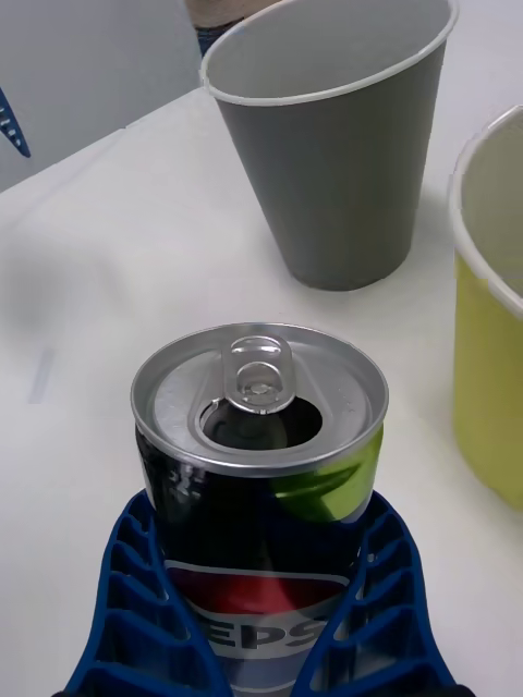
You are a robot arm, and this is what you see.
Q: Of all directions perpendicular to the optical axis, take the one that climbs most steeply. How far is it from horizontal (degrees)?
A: 38 deg
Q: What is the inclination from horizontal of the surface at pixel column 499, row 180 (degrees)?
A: 78 deg
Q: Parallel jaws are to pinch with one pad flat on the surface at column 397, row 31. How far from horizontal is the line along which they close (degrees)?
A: 20 deg
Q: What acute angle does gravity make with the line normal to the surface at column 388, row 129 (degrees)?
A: 83 deg
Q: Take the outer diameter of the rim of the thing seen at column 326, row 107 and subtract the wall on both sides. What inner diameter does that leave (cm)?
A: 18.8 cm
